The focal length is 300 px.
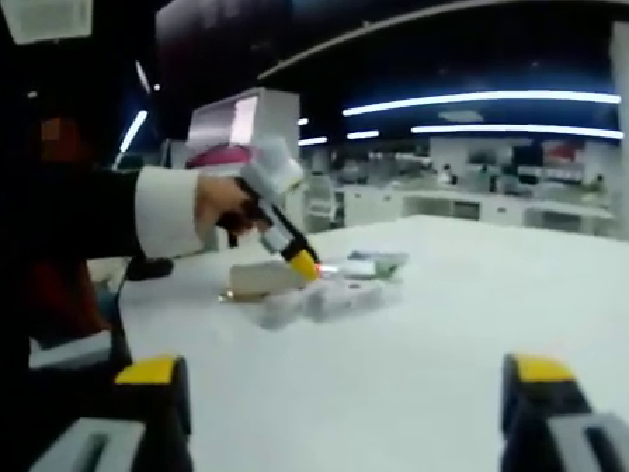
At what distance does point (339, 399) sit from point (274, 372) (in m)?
0.07

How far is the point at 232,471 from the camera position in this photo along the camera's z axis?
13.1cm

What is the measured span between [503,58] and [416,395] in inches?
166.82

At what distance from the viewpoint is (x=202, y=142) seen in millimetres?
898

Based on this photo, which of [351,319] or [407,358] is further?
[351,319]

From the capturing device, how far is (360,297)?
1.133 ft

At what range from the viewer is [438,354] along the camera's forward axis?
245 mm

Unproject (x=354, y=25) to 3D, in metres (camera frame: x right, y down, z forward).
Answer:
(0.390, -2.397, 2.716)

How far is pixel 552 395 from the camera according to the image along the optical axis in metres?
0.06

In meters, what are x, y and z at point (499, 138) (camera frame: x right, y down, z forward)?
(3.067, -1.665, 4.049)

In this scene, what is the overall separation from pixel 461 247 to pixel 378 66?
4.26 metres

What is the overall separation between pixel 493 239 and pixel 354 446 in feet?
2.42

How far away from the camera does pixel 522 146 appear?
12.658 feet

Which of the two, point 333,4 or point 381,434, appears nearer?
point 381,434

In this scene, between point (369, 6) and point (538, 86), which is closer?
point (369, 6)

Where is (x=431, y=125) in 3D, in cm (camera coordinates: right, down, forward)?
(196.5, -189.6, 448.7)

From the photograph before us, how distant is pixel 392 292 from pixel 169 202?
313mm

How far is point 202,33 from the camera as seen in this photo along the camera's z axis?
72.8 cm

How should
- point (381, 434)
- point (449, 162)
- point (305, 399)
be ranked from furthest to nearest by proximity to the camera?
point (449, 162) > point (305, 399) > point (381, 434)

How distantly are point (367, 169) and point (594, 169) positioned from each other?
13.752ft

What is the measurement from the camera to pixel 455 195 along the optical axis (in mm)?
2623

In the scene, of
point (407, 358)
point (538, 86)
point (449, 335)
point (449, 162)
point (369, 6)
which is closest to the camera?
point (407, 358)

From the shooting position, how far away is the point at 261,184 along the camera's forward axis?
0.39 metres
